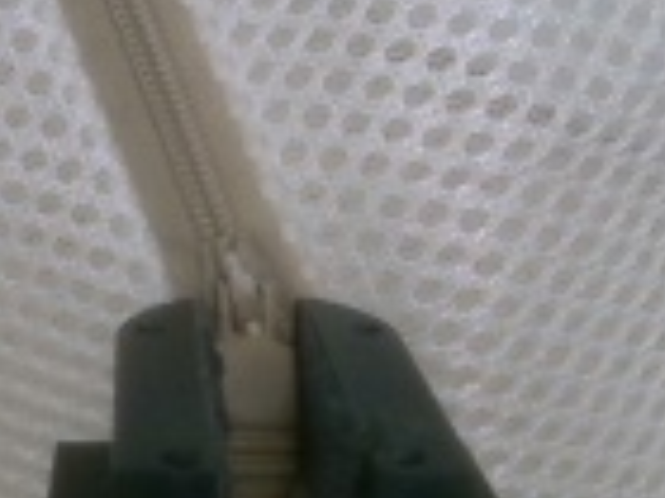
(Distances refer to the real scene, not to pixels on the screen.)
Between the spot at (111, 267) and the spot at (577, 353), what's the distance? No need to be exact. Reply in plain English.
distance from the spot at (111, 267) to the spot at (577, 353) is roughly 6 cm
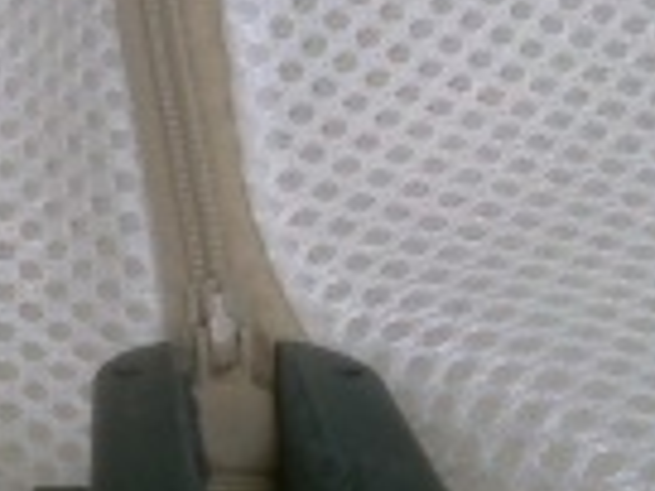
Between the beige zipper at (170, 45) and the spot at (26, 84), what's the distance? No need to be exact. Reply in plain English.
distance from the beige zipper at (170, 45) to the spot at (26, 84) is roughly 3 cm
